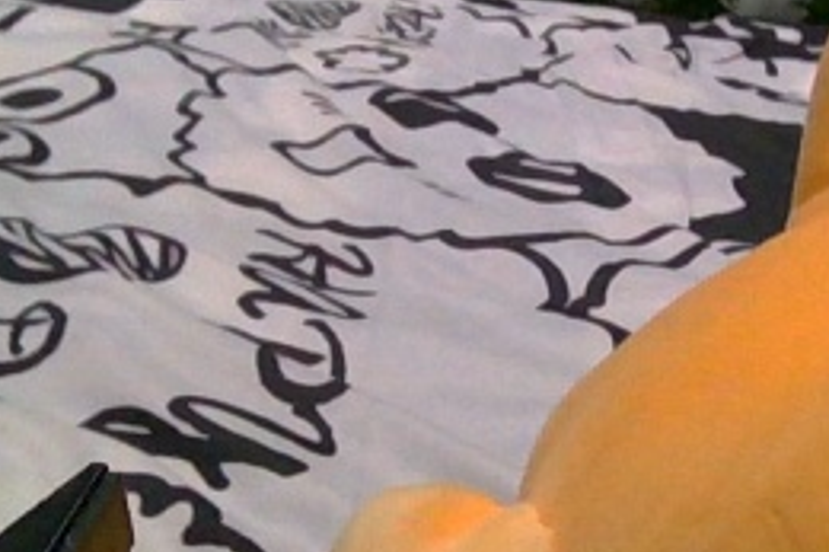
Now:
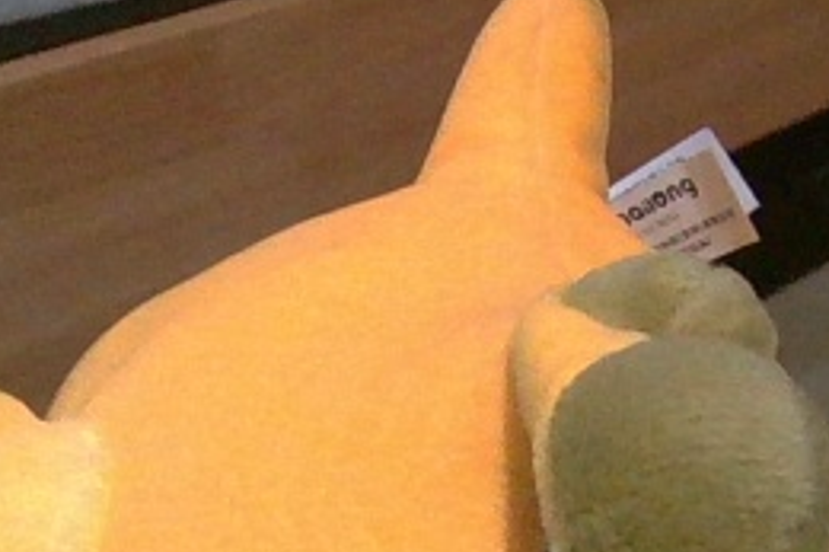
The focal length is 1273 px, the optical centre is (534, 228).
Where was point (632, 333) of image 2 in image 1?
moved
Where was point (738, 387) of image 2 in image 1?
moved
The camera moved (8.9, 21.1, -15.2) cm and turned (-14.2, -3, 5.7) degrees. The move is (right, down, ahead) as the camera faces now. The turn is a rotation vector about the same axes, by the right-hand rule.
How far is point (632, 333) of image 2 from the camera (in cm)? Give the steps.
Match in image 1: it moved, so can't triangulate
Depth ≈ 10.4 cm
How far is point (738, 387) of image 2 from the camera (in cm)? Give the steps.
Match in image 1: it moved, so can't triangulate
Depth ≈ 8.2 cm
